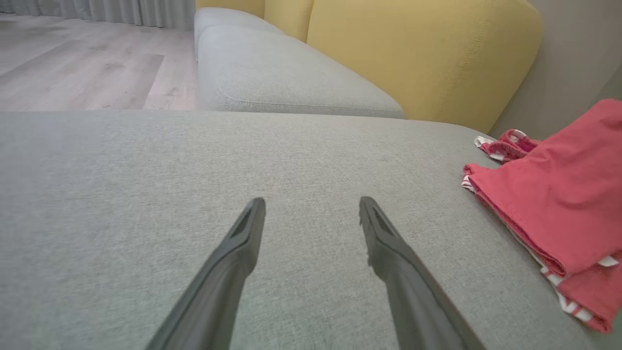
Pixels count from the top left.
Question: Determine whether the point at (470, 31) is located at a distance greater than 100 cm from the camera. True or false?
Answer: false

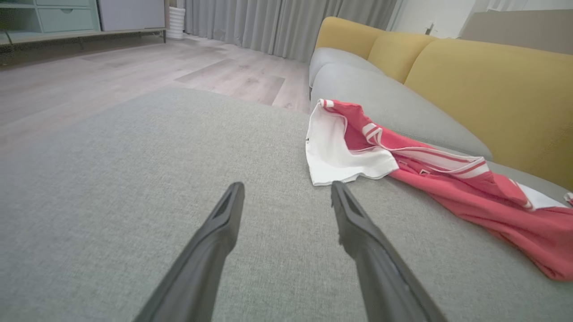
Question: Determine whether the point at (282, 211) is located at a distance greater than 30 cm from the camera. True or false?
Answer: false

